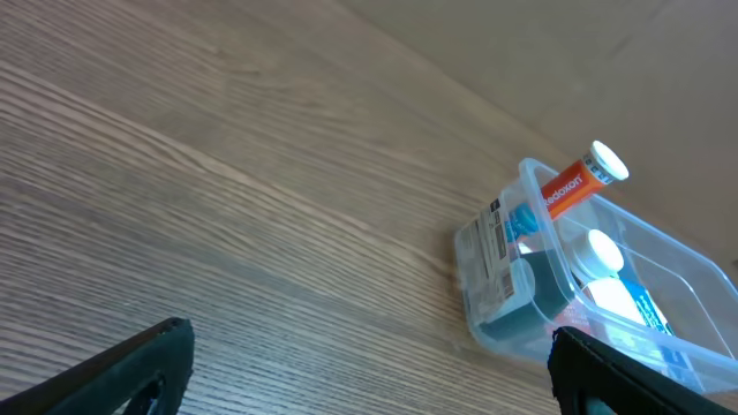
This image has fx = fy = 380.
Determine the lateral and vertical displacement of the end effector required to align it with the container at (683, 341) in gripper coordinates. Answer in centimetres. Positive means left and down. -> -21.3, 12.0
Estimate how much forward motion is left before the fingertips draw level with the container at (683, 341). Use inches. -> 4.6
